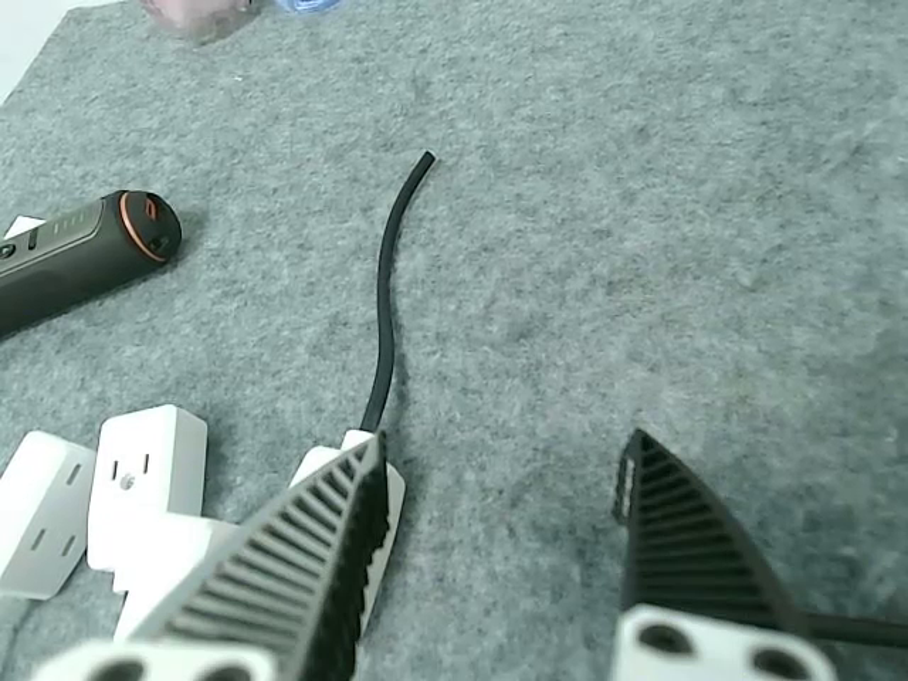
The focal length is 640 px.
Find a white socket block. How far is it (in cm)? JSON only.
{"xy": [46, 483], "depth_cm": 20.4}
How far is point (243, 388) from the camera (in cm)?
23.6
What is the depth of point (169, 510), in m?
0.20
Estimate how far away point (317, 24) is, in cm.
36.0
